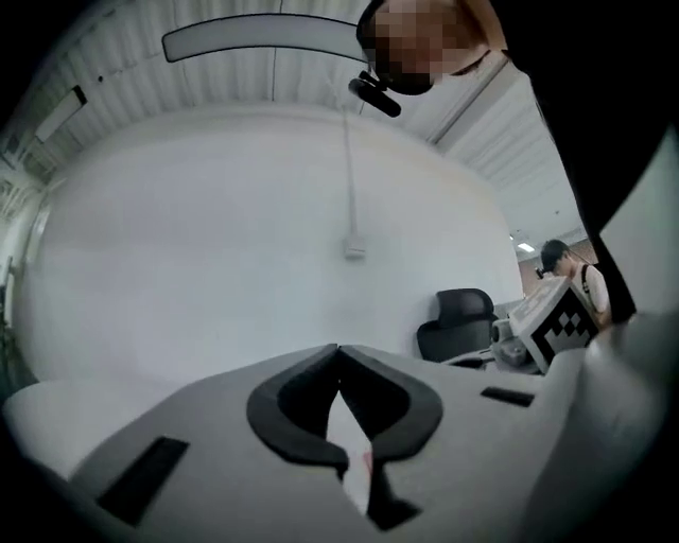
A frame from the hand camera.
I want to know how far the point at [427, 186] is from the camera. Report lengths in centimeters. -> 101.6 cm.
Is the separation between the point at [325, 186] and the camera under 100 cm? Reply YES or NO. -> YES.
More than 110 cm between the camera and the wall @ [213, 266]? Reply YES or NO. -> NO.
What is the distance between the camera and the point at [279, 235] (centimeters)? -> 63.3 cm.
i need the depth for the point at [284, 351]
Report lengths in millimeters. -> 522 mm.
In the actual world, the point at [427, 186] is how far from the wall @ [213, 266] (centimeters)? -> 137.6 cm.
